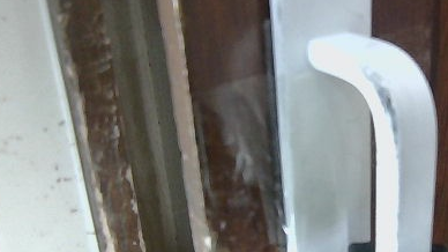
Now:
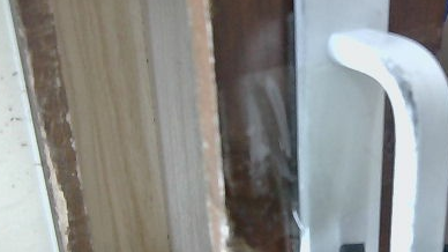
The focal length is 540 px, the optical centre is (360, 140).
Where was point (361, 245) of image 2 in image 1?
moved
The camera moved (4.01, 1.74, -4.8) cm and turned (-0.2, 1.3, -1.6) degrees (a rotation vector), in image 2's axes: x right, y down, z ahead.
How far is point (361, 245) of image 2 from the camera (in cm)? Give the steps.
In image 1: it moved, so can't triangulate
Depth by eye ≈ 14.9 cm
